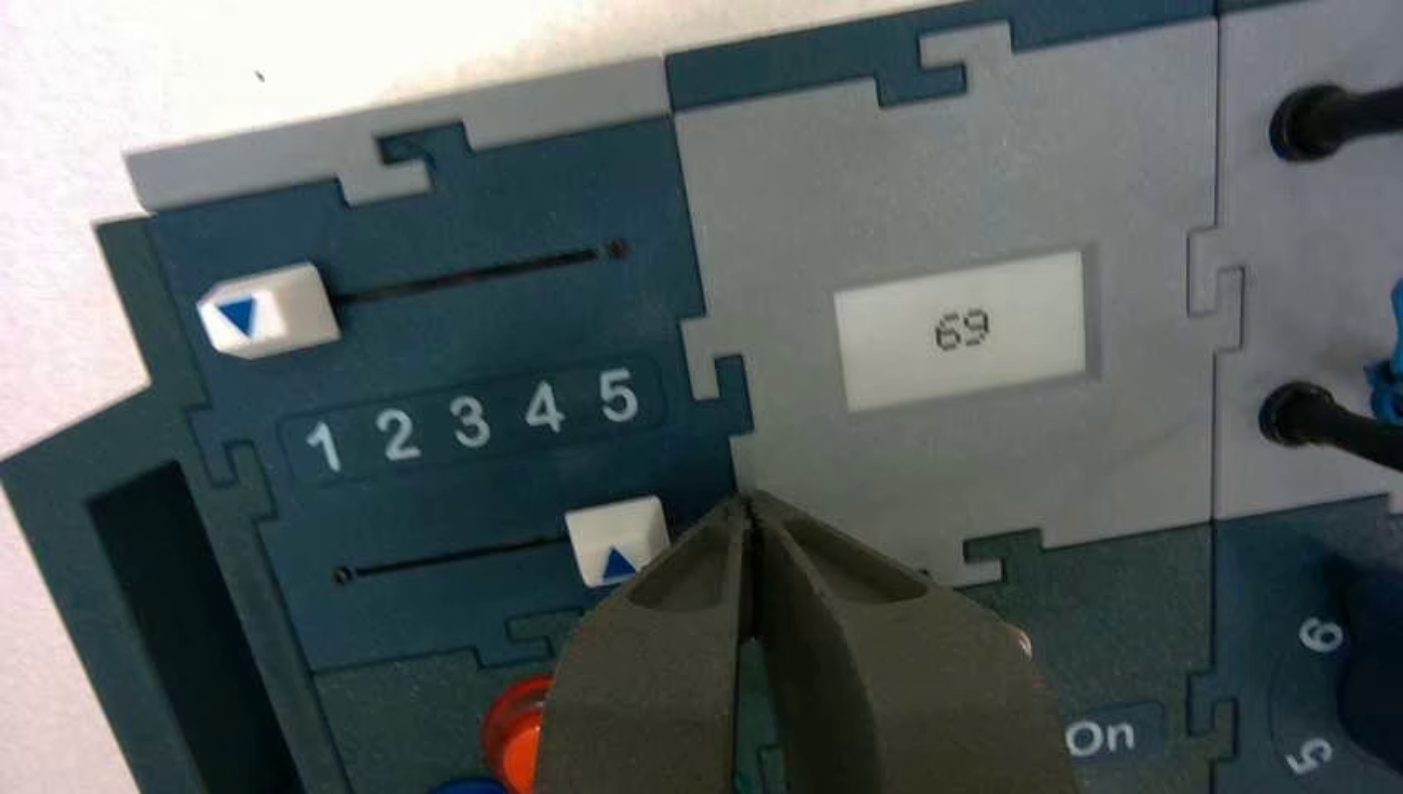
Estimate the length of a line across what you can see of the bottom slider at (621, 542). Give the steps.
Real size ≈ 2.0 cm
Edges: (573, 552), (667, 533)
Size in pixels = √((667 − 573)² + (552 − 533)²) = 96 px
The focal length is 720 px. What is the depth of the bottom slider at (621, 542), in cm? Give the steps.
Distance from the camera = focal length × real size ÷ size in pixels = 720 × 2.0 ÷ 96 = 15.0 cm
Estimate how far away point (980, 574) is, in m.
0.153
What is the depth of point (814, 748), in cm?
10.1
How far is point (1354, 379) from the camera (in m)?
0.144
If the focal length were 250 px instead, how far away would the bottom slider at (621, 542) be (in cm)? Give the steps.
Distance from the camera = focal length × real size ÷ size in pixels = 250 × 2.0 ÷ 96 = 5.2 cm
